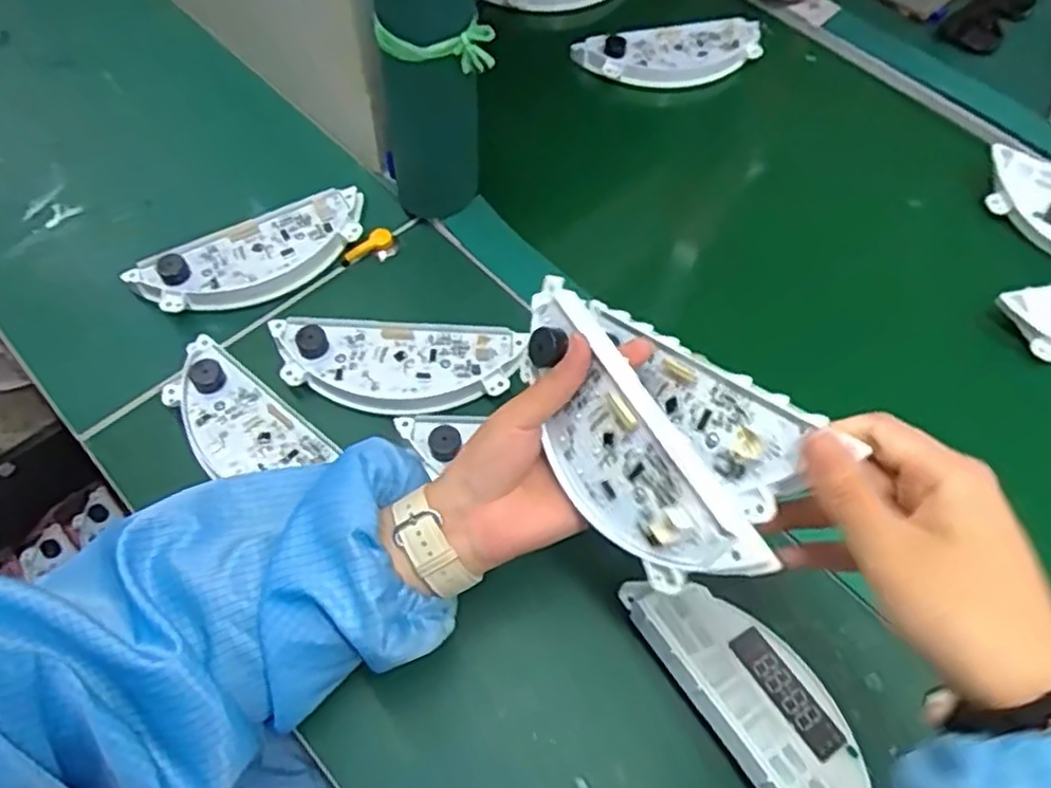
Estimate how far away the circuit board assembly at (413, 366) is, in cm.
50.5
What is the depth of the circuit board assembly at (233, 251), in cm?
55.4
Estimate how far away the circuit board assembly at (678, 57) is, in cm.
69.6
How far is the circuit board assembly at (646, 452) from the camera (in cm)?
35.7
